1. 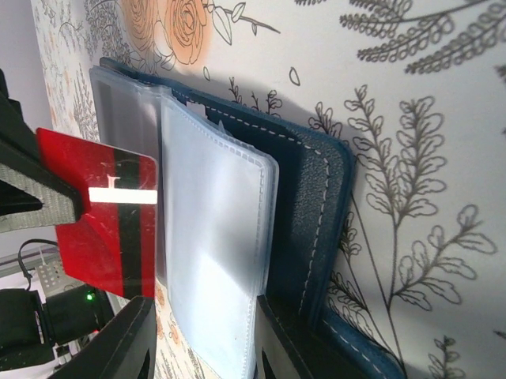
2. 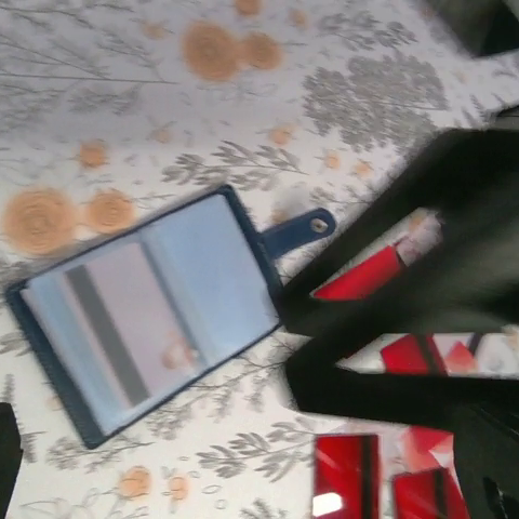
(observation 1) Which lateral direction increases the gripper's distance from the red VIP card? right
